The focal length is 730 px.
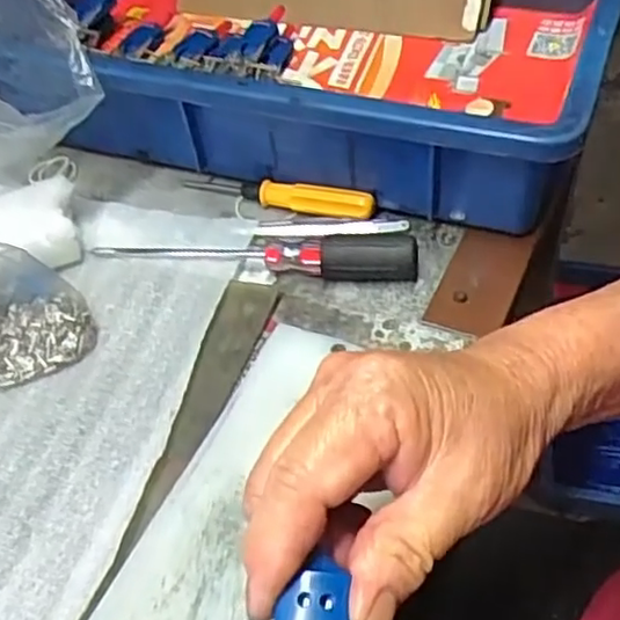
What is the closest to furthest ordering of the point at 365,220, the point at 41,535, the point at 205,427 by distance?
the point at 41,535 < the point at 205,427 < the point at 365,220

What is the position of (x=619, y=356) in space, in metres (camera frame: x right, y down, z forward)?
(0.104, 0.016, 0.244)

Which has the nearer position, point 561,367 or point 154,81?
point 561,367

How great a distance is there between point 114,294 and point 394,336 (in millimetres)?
150

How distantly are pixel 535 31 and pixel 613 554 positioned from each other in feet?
1.211

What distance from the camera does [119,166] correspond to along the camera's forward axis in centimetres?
48.3

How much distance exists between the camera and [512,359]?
23.1 centimetres

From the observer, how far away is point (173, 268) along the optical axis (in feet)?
1.307

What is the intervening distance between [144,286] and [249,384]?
3.65 inches

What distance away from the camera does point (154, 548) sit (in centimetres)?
28.4

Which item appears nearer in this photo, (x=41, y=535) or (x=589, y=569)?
(x=41, y=535)

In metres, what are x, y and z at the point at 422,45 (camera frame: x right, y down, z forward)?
(0.084, -0.196, 0.547)

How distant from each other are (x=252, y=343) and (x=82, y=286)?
0.102 m

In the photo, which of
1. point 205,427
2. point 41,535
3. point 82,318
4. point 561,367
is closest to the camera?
point 561,367

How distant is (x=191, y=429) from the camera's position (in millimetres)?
332

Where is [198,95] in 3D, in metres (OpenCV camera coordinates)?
(-0.060, -0.116, 0.400)

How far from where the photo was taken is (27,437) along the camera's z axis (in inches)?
13.05

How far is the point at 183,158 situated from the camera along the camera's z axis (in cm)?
45.7

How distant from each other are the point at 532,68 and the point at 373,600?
0.433 m

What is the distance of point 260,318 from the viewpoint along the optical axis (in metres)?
0.372

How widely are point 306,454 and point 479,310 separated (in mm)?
197

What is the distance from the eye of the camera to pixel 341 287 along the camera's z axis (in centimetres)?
38.9

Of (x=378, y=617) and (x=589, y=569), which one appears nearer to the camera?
(x=378, y=617)
